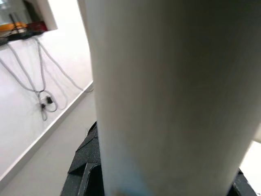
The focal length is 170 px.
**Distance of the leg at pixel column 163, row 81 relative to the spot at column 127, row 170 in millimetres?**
about 35 millimeters

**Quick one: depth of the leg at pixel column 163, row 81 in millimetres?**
about 41 millimeters

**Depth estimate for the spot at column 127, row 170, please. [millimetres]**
about 57 millimeters

